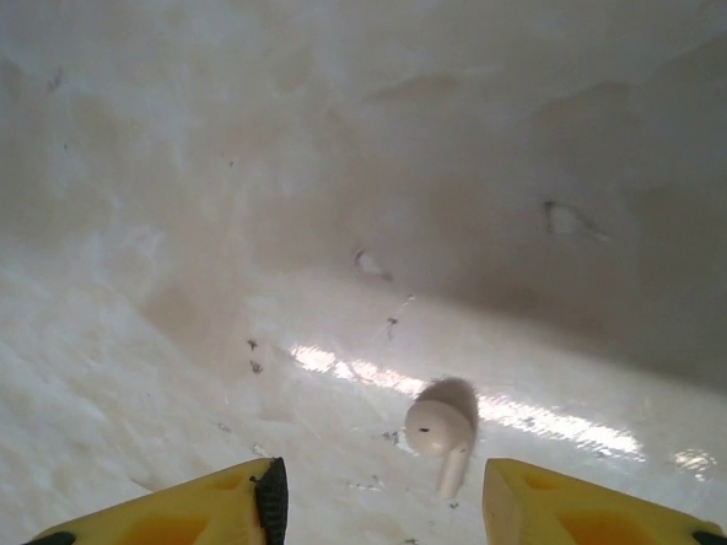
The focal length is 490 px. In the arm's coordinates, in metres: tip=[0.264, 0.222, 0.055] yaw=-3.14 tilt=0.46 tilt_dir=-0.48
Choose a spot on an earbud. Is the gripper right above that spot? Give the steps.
Earbud: at (441, 430)
Where the gripper would land: (445, 393)
Gap right in the picture ~ 0.001 m
Gap up in the picture ~ -0.008 m
Picture right, in the arm's axes = (cos(yaw), sin(yaw)) = (cos(-3.14), sin(-3.14)) = (-1.000, -0.002)
Picture up, in the arm's axes = (-sin(yaw), cos(yaw)) = (0.002, -1.000)
Move = gap right * picture right + gap up * picture up = 0.001 * (-1.000, -0.002) + (-0.008) * (0.002, -1.000) = (-0.001, 0.008) m
Goal = tip + move = (0.264, 0.222) + (-0.001, 0.008) = (0.263, 0.230) m
Distance to move = sqrt((-0.001)**2 + 0.008**2) = 0.008 m
Lined up (within 0.02 m)? 0.008 < 0.02, so yes
